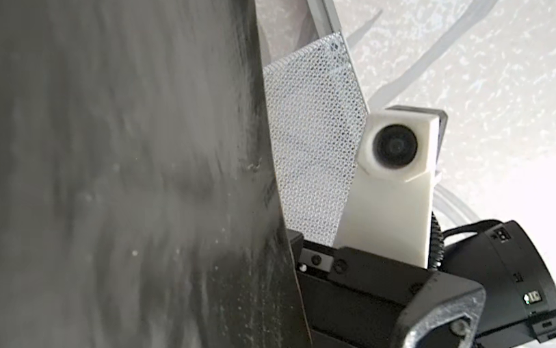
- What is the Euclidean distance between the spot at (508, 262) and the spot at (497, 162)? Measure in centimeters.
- Close to 43.8 centimeters.
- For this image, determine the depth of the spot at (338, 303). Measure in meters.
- Looks like 0.275 meters.
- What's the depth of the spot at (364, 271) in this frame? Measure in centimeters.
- That's 26.9 centimeters.
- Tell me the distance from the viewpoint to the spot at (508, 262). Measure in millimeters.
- That's 329 millimeters.
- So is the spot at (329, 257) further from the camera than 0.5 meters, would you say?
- no
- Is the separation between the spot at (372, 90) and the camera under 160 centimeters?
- yes
